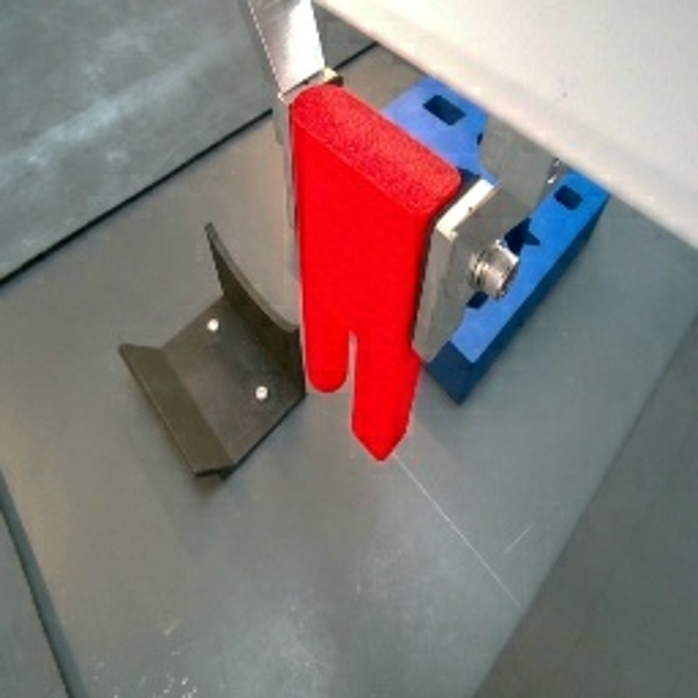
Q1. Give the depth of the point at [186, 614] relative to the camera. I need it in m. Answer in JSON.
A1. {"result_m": 0.300}

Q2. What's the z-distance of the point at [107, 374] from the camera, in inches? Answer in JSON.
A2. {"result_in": 15.3}

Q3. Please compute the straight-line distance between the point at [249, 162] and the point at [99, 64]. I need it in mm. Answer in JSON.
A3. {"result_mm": 178}

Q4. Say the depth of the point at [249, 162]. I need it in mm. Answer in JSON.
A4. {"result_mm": 521}

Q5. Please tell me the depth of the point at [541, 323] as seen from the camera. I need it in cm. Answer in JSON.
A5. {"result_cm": 40.8}

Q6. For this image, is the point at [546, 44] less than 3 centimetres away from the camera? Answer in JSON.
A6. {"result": false}

